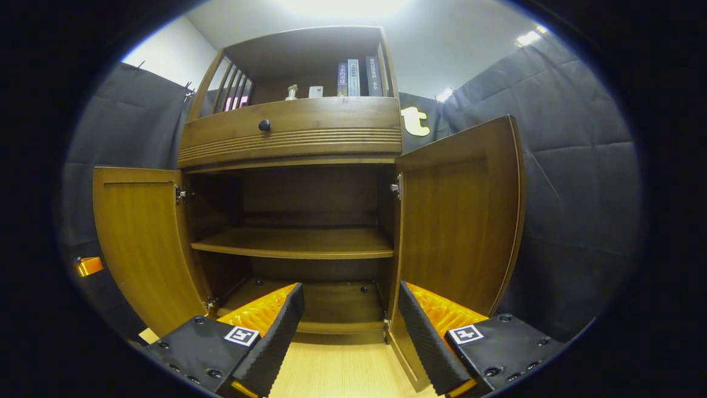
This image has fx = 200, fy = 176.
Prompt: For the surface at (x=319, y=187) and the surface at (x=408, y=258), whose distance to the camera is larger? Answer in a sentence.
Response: The more distant is the surface at (x=319, y=187).

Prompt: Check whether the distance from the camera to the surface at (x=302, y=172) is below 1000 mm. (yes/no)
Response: Yes

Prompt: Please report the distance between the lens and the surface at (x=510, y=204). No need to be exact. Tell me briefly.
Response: 122 mm.

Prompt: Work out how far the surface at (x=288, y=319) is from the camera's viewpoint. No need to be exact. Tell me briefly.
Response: Somewhere near 98 mm.

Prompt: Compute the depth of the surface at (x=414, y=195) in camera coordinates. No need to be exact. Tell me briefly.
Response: About 323 mm.

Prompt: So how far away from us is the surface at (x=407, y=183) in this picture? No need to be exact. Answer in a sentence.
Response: The camera is 350 mm from the surface at (x=407, y=183).

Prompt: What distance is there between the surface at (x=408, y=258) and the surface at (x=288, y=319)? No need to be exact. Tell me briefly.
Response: 288 mm or so.

